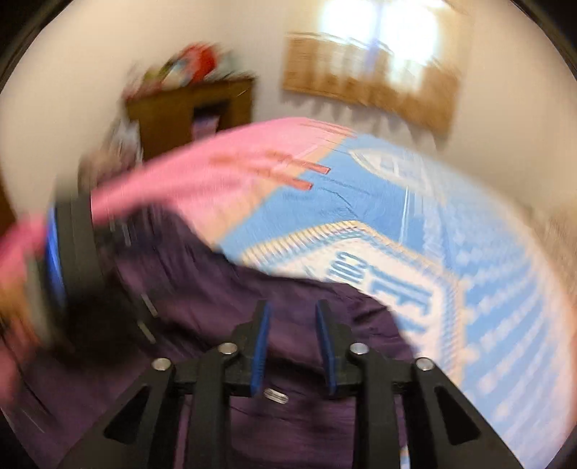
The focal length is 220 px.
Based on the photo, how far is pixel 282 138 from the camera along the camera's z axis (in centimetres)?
68.0

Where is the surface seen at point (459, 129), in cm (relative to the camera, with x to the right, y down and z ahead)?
(129.3, -91.6, 115.6)

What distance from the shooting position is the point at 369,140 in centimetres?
85.5

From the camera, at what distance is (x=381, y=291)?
0.271m

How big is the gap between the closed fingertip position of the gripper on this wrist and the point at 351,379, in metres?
0.069

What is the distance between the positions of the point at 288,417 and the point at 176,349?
116mm

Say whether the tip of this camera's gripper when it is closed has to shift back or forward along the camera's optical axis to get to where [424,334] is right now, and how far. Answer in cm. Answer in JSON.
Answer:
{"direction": "forward", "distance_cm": 9.7}

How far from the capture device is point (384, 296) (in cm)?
26.6

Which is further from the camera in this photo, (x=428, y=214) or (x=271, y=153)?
(x=271, y=153)

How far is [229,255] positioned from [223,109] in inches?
73.92

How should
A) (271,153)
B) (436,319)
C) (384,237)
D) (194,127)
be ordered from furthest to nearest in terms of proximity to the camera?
(194,127), (271,153), (384,237), (436,319)

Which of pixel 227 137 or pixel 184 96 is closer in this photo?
pixel 227 137

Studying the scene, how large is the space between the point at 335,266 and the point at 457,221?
0.403m

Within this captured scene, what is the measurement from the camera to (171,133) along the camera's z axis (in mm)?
1244

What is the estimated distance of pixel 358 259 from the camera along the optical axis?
30.8 cm

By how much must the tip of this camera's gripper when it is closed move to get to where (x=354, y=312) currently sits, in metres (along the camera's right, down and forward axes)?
(0.062, 0.026, 0.081)

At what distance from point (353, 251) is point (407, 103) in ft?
5.254

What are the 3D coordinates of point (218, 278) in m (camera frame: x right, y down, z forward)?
(-0.077, 0.031, 0.230)

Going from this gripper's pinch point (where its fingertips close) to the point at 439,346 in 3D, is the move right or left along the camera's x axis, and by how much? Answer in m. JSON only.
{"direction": "right", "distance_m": 0.183}

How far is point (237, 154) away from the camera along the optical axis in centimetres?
53.3

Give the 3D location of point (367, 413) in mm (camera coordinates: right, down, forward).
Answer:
(21, 45, 46)

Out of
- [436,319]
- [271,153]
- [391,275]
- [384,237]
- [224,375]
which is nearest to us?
[224,375]

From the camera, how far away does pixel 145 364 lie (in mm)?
155

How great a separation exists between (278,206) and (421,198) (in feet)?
1.263

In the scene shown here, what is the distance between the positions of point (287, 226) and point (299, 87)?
69.04 inches

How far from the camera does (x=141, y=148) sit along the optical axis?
1.260 m
